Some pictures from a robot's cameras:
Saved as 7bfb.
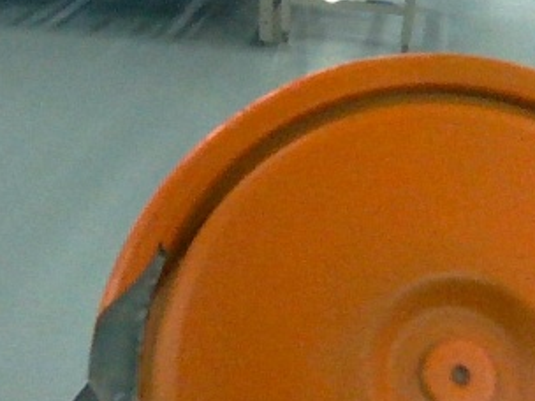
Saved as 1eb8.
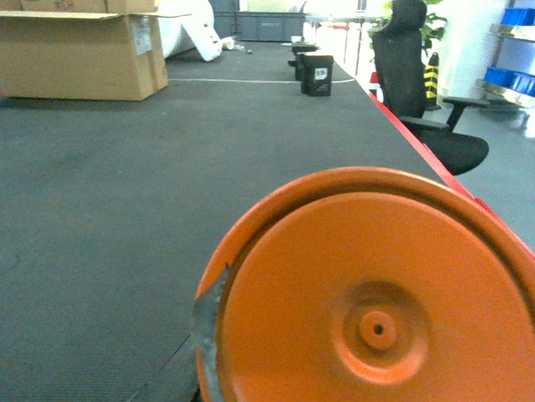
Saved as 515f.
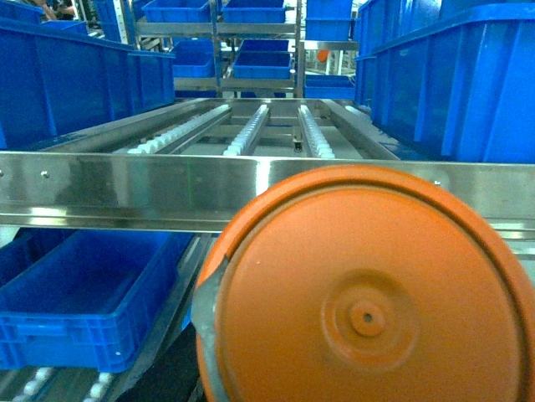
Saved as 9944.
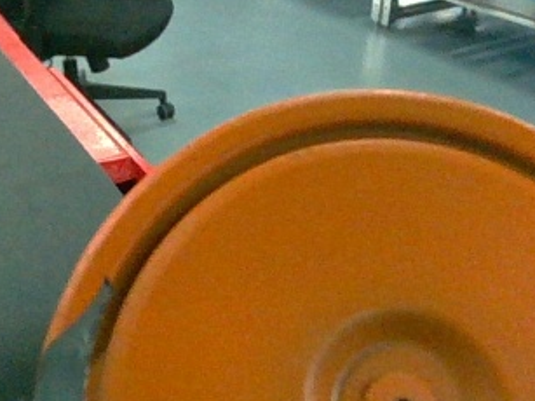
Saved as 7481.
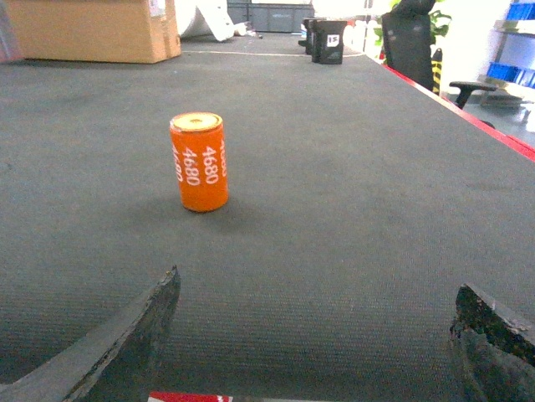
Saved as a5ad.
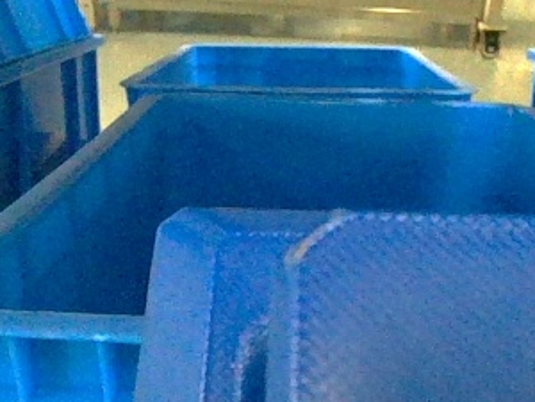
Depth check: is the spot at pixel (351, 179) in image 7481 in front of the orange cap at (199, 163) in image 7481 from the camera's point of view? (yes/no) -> no
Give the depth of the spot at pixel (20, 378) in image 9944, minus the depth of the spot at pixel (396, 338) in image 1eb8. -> 351 millimeters
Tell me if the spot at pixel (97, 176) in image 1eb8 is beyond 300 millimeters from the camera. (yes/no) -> yes
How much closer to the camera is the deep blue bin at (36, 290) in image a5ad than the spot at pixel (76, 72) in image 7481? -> 639 millimeters
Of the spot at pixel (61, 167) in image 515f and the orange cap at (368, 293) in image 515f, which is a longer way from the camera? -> the spot at pixel (61, 167) in image 515f
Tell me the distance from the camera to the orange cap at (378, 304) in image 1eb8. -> 74 millimeters
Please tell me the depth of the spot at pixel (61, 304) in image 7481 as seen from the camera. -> 227 millimeters
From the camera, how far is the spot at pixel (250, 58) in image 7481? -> 1293 millimeters
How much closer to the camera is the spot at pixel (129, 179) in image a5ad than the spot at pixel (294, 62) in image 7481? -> 705 millimeters
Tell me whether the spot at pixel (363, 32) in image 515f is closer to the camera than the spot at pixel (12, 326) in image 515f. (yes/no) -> no
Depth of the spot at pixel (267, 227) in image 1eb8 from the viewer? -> 71 millimeters
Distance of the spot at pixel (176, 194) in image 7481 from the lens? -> 348 millimeters
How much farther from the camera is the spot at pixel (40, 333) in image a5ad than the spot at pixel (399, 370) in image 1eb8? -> 134 millimeters
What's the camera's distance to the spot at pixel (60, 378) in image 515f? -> 764 millimeters
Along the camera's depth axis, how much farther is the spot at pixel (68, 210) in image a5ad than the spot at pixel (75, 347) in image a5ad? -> 140 millimeters
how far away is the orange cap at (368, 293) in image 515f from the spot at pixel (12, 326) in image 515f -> 896 millimeters
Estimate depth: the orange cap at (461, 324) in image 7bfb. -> 80 millimeters
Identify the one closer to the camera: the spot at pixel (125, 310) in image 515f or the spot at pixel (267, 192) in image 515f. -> the spot at pixel (267, 192) in image 515f
